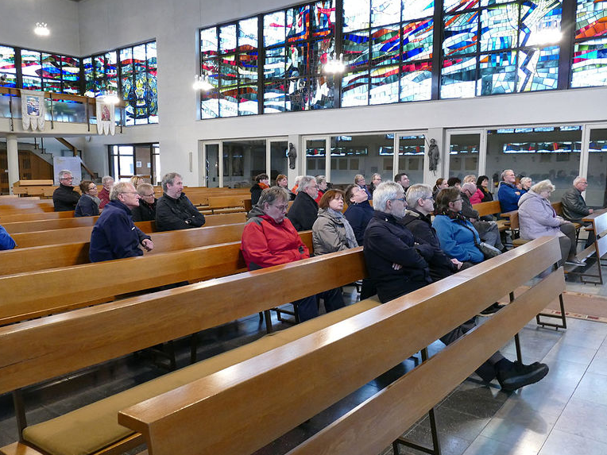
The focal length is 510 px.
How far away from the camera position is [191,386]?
1.22 meters

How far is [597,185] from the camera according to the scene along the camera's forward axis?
33.2 ft

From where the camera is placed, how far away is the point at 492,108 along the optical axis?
10895mm

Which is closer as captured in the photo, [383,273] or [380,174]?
[383,273]

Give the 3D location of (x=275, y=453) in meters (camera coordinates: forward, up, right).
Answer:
(2.14, -0.96, -0.12)

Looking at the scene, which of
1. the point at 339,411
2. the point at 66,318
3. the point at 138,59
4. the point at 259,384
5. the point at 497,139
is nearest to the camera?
the point at 259,384

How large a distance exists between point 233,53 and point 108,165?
265 inches

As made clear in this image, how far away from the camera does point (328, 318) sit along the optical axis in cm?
280

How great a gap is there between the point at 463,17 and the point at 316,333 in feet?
37.5

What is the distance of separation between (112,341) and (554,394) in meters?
2.29

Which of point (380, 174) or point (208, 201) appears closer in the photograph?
point (208, 201)

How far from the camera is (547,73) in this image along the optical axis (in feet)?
34.3

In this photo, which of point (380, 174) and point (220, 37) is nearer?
point (380, 174)

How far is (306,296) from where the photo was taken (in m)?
2.94

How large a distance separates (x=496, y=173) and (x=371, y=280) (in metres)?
8.79

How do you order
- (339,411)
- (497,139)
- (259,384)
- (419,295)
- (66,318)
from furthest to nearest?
(497,139)
(339,411)
(419,295)
(66,318)
(259,384)

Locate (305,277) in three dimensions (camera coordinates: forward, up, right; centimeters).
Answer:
(288, -28, 1)

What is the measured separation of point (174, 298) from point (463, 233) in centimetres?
257

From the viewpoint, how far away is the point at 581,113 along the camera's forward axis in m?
9.96

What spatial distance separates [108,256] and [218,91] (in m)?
13.0

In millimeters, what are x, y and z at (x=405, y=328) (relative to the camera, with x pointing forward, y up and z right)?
(1896, -372, 375)

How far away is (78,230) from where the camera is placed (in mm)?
4312

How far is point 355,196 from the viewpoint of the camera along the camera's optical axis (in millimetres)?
4628
